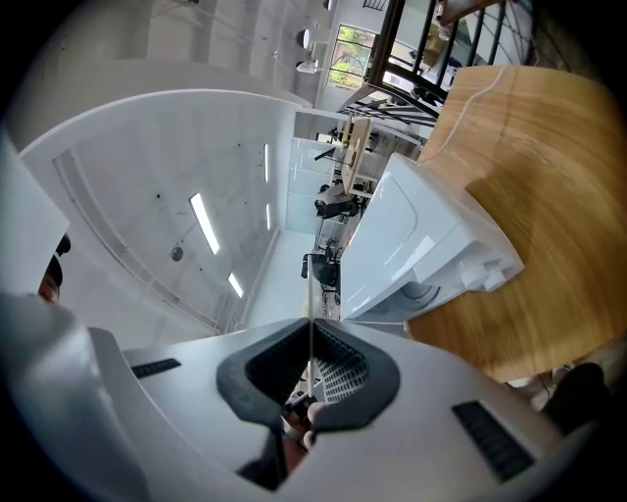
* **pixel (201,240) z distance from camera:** 2.936 m.
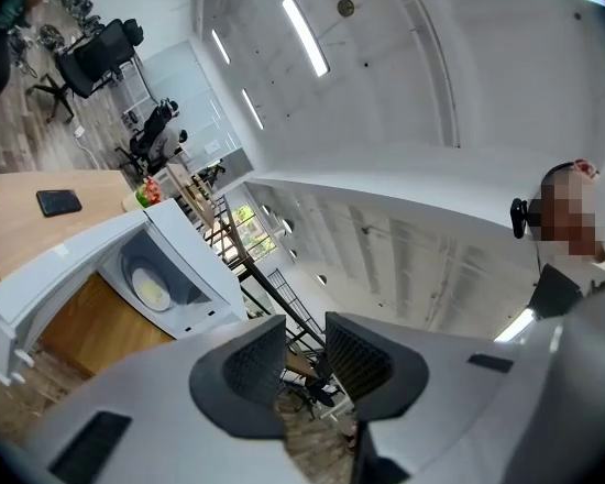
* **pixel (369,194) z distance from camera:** 1.326 m.
